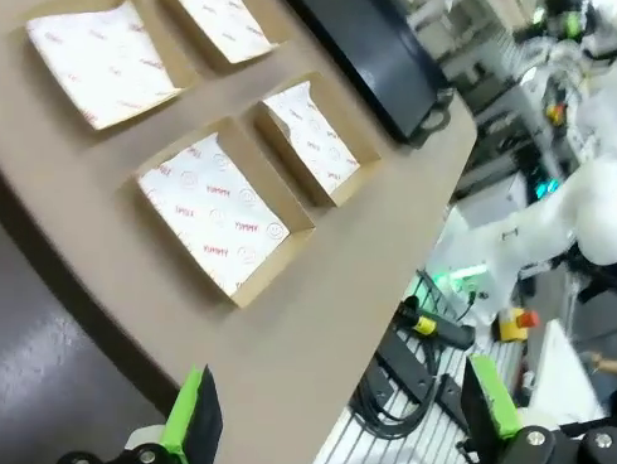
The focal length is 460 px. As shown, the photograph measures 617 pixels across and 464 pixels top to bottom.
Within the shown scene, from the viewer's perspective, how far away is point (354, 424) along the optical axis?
62.2 cm

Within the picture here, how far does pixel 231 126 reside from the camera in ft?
1.436

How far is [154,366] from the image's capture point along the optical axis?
1.001 ft

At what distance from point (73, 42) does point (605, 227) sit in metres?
0.807

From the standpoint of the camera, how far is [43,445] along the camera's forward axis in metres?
0.251

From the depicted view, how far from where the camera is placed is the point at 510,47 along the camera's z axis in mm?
2103

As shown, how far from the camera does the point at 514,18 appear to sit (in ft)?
6.365

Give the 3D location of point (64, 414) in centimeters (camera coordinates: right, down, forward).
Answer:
(-17.1, 12.6, 27.0)

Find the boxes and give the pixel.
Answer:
(227, 216)

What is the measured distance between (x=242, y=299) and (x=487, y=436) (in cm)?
30.1

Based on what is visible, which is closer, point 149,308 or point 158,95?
point 149,308

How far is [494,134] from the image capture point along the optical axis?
226.3cm

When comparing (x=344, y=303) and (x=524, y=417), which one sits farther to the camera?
(x=344, y=303)

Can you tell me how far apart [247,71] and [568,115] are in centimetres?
238.6

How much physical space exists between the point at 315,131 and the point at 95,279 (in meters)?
0.326

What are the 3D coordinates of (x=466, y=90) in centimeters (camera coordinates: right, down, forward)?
(81.8, -74.1, 220.2)

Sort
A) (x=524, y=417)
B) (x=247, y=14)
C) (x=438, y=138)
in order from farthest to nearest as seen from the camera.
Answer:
1. (x=438, y=138)
2. (x=247, y=14)
3. (x=524, y=417)

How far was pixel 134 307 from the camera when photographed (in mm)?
338
